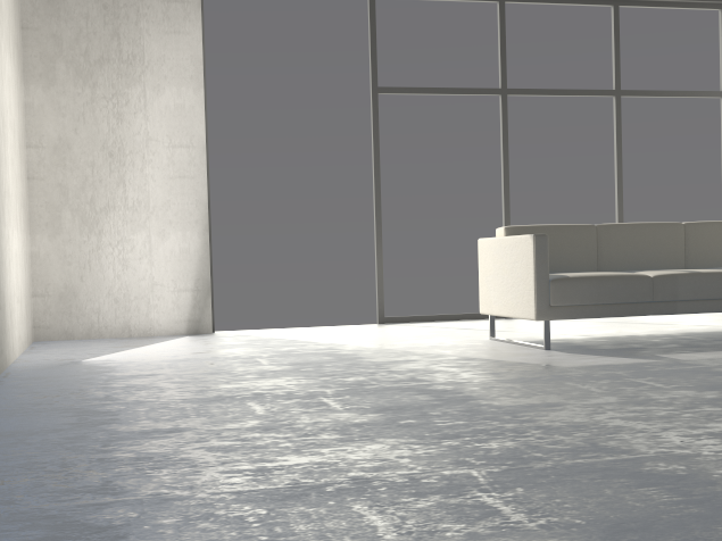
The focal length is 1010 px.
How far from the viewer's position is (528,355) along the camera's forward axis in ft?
16.1

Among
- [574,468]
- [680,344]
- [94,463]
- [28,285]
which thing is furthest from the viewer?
[28,285]

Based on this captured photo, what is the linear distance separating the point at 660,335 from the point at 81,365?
3.21 m

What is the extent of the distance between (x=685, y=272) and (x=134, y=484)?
382 cm

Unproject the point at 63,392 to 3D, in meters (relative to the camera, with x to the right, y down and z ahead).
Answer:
(-1.17, 0.48, 3.95)

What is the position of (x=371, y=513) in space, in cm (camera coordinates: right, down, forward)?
(2, 47, 193)

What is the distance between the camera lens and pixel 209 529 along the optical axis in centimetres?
184

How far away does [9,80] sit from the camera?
5.78 m

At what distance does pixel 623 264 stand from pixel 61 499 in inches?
171

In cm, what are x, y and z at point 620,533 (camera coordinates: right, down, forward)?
(45, 46, 174)

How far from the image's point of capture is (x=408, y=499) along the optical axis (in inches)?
79.8

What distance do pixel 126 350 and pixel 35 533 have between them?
4.07m

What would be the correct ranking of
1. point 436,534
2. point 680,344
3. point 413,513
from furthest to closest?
point 680,344 → point 413,513 → point 436,534

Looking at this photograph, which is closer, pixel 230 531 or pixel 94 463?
pixel 230 531

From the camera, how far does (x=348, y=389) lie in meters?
3.80

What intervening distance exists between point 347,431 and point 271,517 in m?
0.96

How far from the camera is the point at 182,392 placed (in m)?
3.84

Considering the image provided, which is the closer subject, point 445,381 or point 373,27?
point 445,381

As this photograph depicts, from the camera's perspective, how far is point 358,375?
4.23 metres

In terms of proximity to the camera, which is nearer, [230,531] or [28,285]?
[230,531]

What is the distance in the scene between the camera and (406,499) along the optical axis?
2.03 m

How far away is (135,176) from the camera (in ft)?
22.7

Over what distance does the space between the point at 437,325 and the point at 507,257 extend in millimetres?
1860
